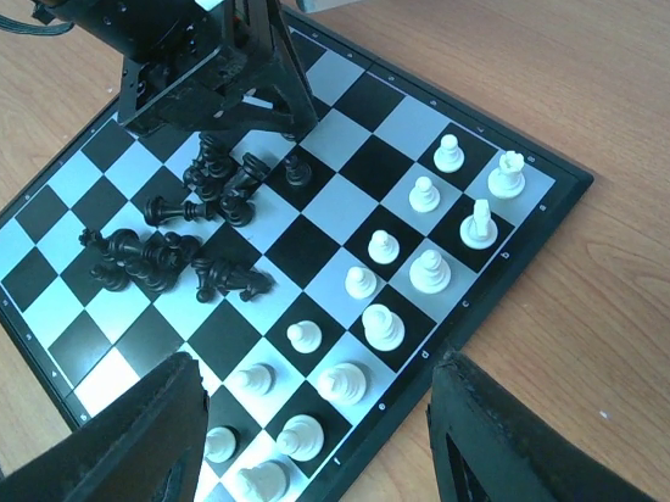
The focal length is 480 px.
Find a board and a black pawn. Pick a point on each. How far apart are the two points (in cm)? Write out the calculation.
Board: at (89, 340), depth ≈ 27.4 cm
Black pawn: at (299, 169), depth ≈ 27.5 cm
Gap across the image ≈ 15.6 cm
Depth gap = 27.5 − 27.4 = 0.1 cm
Distance = √(gap across the image² + depth gap²) = √(15.6² + 0.1²) = 15.6 cm
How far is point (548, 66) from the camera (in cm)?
28.6
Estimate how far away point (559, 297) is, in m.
0.238
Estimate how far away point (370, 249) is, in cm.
24.7
